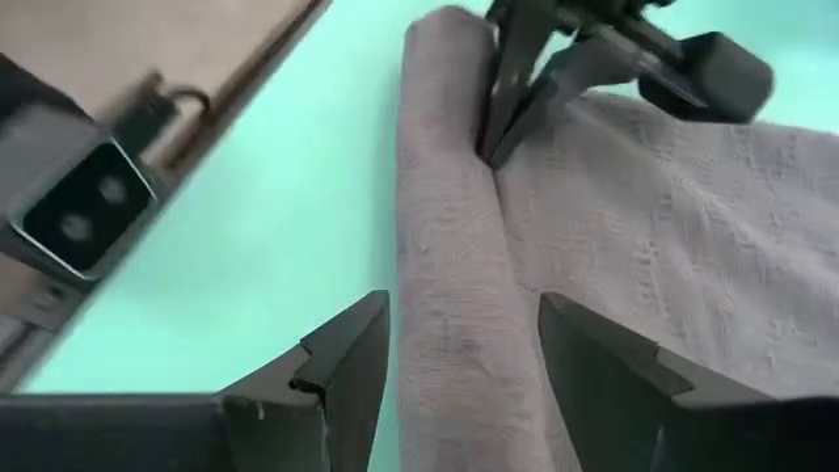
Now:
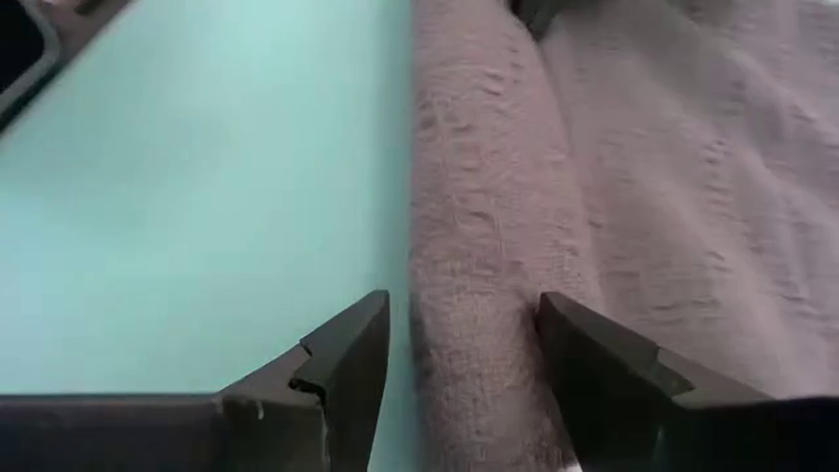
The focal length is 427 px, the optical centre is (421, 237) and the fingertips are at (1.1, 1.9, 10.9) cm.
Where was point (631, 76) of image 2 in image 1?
[577, 192]
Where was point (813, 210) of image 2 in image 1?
[731, 300]
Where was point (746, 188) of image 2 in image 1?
[673, 283]
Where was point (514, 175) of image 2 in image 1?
[470, 282]
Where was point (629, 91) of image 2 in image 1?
[574, 204]
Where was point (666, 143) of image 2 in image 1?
[604, 248]
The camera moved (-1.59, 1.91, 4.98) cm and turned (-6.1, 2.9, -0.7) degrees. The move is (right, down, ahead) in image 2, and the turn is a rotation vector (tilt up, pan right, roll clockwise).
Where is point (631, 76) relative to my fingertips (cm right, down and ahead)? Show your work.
Same point in image 1: (577, 192)
Lens distortion: small
With the camera's turn undone = (577, 192) rotated by (6.1, -2.9, 0.7) degrees = (556, 148)
Disparity in x = 556 - 631 = -75 px
Pixels from centre = 556 - 421 = 135 px
Depth = (focal length × move right - pixels from centre × move ahead) / disparity = (427 × (-1.59) - 135 × 4.98) / (-75) = (-678.93 - 672.3) / (-75) = -1351.23 / (-75) = 18.0 cm
Right of the camera ≈ 9.0 cm
Down from the camera ≈ -6.9 cm
Offset = (right, down, depth) - fingertips = (9.0, -6.9, 18.0) - (1.1, 1.9, 10.9) = (7.9, -8.8, 7.1) cm
Between the fingers? no
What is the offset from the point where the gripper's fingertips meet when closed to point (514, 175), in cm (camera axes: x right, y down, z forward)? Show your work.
Same point in image 1: (470, 282)
Lens distortion: small
With the camera's turn undone = (470, 282) rotated by (6.1, -2.9, 0.7) degrees = (448, 237)
Disparity in x = 448 - 514 = -66 px
Pixels from centre = 448 - 421 = 27 px
Depth = (focal length × move right - pixels from centre × move ahead) / disparity = (427 × (-1.59) - 27 × 4.98) / (-66) = (-678.93 - 134.46) / (-66) = -813.39 / (-66) = 12.3 cm
Right of the camera = (x - centre x) × depth / focal length = (514 - 421) × 12.3 / 427 = 2.7 cm
Down from the camera = (y - centre y) × depth / focal length = (175 - 237) × 12.3 / 427 = -1.8 cm
Offset = (right, down, depth) - fingertips = (2.7, -1.8, 12.3) - (1.1, 1.9, 10.9) = (1.6, -3.7, 1.4) cm
Between the fingers? no
